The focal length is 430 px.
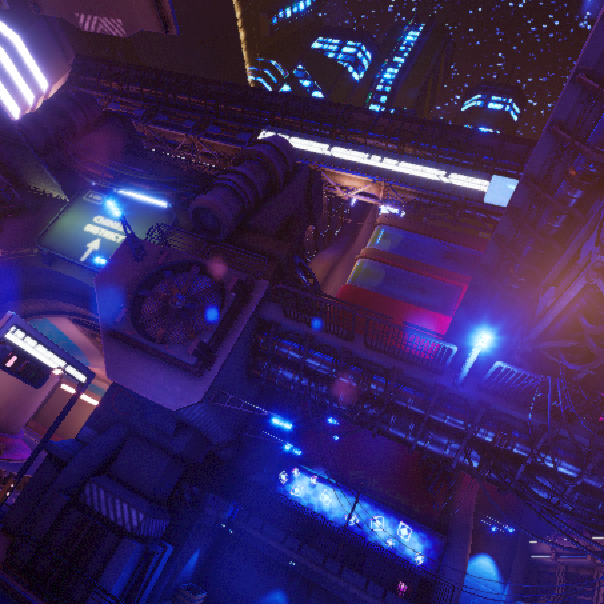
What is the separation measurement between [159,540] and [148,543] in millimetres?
1245

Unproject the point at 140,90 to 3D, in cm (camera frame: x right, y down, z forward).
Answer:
(-2167, -2819, 5672)

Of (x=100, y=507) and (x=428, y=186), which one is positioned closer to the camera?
(x=100, y=507)

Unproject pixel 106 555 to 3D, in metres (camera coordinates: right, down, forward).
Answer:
(-7.05, 9.10, 14.46)

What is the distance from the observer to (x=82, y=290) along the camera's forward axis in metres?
26.1

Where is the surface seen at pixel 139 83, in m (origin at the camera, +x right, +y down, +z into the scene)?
(-21.51, -28.63, 55.87)

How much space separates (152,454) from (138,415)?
1779 mm

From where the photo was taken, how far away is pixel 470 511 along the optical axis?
104 feet

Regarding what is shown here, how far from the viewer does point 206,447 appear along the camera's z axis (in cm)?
1886

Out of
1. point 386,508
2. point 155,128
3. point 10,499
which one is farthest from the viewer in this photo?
point 155,128

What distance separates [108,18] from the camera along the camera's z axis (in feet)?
29.4

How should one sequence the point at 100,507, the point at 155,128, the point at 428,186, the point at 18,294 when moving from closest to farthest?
1. the point at 100,507
2. the point at 18,294
3. the point at 428,186
4. the point at 155,128

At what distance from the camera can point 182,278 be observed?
56.4 feet

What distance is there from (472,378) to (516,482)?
151 inches

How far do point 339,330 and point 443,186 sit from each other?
3350cm

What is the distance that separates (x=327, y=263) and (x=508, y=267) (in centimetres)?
3367

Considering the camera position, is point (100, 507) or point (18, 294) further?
point (18, 294)

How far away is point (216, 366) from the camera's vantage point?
51.1 feet

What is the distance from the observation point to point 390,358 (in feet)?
51.8

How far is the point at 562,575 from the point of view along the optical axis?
29.0m

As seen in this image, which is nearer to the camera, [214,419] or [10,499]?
[214,419]

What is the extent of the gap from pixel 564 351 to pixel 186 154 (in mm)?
52467

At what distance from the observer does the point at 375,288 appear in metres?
41.5
